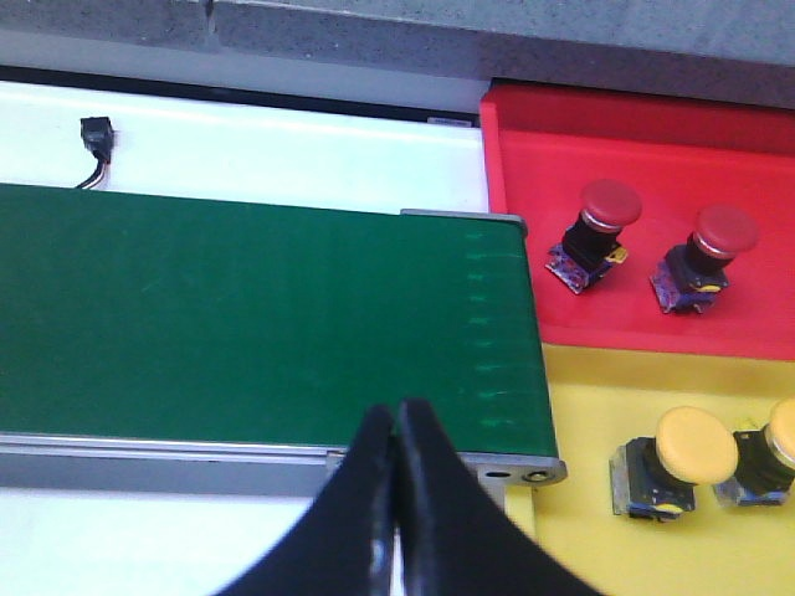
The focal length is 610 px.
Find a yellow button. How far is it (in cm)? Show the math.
Position in the image: (697, 447)
Edge pixels: (656, 445), (735, 445)
Apparent size = 735 - 656 = 79 px
Real size ≈ 3.7 cm
Distance from the camera = focal length * real size / apparent size = 610 * 3.7 / 79 = 28.6 cm
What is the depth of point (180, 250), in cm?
33.7
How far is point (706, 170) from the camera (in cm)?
52.1
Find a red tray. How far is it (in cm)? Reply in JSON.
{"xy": [688, 154], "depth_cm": 53.1}
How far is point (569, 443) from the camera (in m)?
0.364
